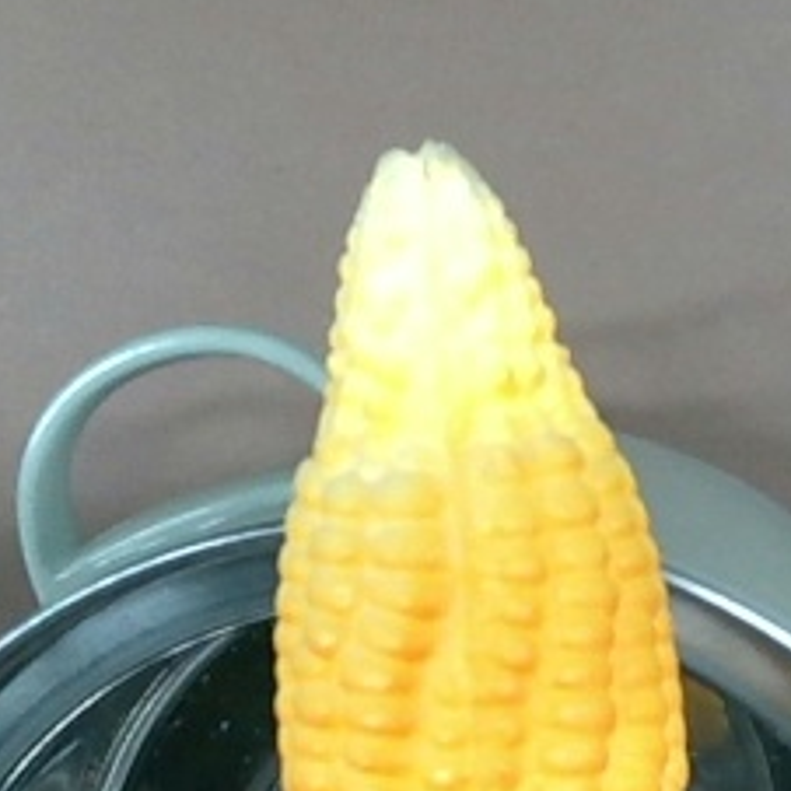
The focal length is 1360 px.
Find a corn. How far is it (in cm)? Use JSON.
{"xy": [484, 757], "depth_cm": 12.6}
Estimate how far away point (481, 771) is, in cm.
12.6
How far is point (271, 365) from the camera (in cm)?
35.7
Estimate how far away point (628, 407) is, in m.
0.354
